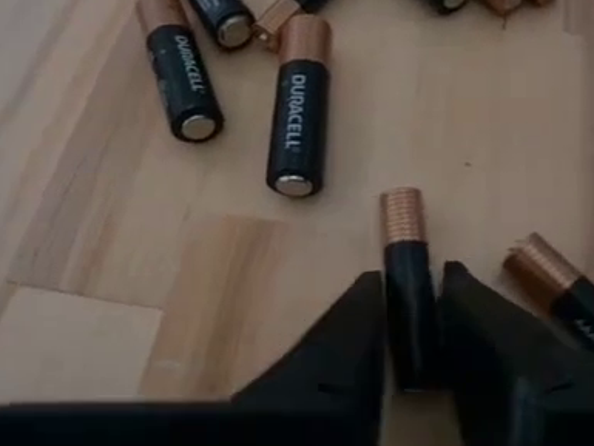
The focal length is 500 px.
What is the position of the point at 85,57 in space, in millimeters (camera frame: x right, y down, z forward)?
(-58, -46, 144)

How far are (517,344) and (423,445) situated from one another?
3.3cm

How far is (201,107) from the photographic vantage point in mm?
117

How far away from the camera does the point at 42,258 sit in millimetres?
123

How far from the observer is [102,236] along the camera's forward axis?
0.398ft

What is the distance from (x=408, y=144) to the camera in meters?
0.11

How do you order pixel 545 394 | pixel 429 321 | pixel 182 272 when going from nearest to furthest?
pixel 545 394, pixel 429 321, pixel 182 272

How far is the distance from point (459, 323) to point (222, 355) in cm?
4.8

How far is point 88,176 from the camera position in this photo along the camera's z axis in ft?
0.42

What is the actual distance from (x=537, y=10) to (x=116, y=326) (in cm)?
12.3

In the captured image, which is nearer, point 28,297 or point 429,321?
point 429,321

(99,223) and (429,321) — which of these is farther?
(99,223)

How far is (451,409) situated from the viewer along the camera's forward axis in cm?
9.1

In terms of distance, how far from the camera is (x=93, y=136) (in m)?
0.13

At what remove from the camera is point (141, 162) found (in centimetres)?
12.7

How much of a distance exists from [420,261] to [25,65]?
0.12 meters

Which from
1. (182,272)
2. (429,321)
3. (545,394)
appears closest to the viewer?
(545,394)

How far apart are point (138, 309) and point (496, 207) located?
0.260 feet

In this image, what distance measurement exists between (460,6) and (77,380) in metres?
0.12

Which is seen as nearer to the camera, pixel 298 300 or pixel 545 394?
pixel 545 394

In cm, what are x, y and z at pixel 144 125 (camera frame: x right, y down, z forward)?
(-3.8, -2.5, 13.1)

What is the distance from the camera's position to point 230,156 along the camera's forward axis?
4.76 inches

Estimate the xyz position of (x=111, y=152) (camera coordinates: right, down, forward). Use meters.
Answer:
(-0.046, -0.018, 0.130)
